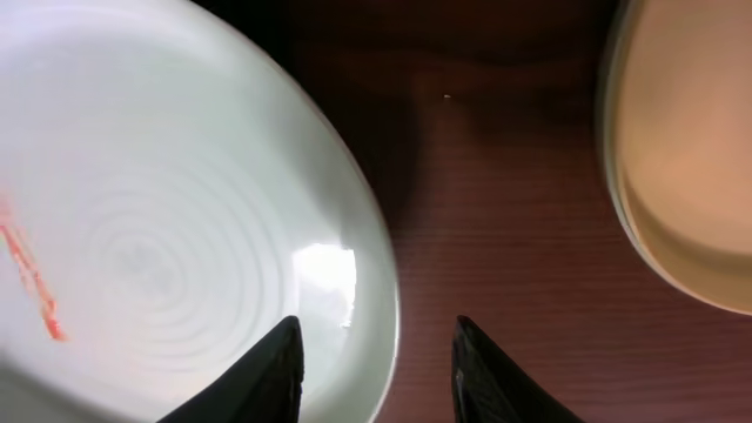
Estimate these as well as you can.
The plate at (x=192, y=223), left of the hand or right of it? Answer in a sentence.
With respect to the fingers, the plate at (x=192, y=223) is located on the left.
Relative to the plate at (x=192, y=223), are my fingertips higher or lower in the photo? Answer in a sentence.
The fingertips are lower in the photo.
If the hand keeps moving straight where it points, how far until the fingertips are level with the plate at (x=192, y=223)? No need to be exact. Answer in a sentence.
The gripper's remaining advance to be level with the plate at (x=192, y=223) is 6 centimetres.
